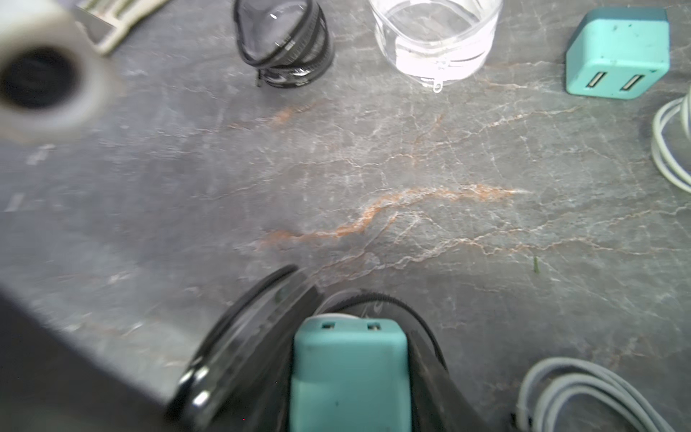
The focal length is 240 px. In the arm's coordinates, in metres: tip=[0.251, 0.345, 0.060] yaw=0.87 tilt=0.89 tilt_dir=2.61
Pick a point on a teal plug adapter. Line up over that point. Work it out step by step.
Teal plug adapter: at (349, 373)
Going straight down, the gripper lands at: (348, 348)
Offset right in the image ≈ 0.005 m
Offset up in the image ≈ -0.005 m
Image right, in the arm's axes = (cos(yaw), sin(yaw)) = (cos(0.87), sin(0.87)) = (0.645, 0.764)
Image up, in the arm's axes = (-sin(yaw), cos(yaw)) = (-0.764, 0.645)
Move = offset right × image right + offset up × image up = 0.005 × (0.645, 0.764) + (-0.005) × (-0.764, 0.645) = (0.007, 0.001) m
Goal = tip + move = (0.251, 0.345) + (0.007, 0.001) = (0.258, 0.346) m
Distance to move = √(0.007² + 0.001²) = 0.007 m
Already lined up (within 0.02 m)? 0.007 < 0.02, so yes
